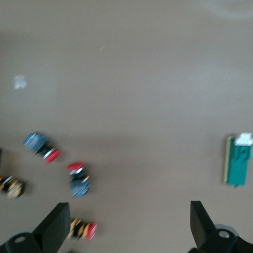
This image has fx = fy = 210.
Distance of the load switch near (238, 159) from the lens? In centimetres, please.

48.7 centimetres

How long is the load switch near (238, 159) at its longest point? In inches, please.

5.3 inches

